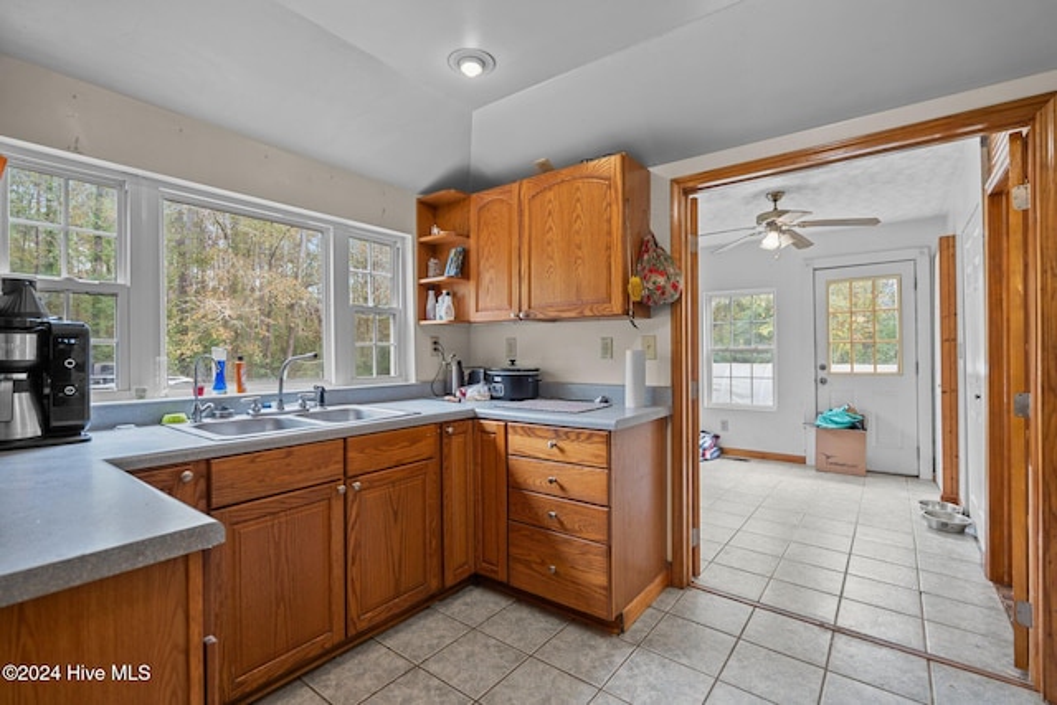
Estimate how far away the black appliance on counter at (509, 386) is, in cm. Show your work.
Endpoints: (484, 380), (540, 380)
Actual span: about 31.6 cm
Span in pixels = 540 - 484 = 56 px
Focal length: about 490 px
Depth = focal length * actual span / span in pixels = 490 * 31.6 / 56 = 276.5 cm
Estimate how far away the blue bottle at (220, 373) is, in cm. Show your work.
Endpoints: (219, 346), (220, 394)
Actual span: about 21.8 cm
Span in pixels = sqrt((220 - 219)^2 + (394 - 346)^2) = 48 px
Depth = focal length * actual span / span in pixels = 490 * 21.8 / 48 = 222.5 cm
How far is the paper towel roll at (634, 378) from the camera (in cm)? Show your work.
Endpoints: (635, 348), (634, 408)
Actual span: about 29.5 cm
Span in pixels = sqrt((635 - 634)^2 + (408 - 348)^2) = 60 px
Depth = focal length * actual span / span in pixels = 490 * 29.5 / 60 = 240.9 cm
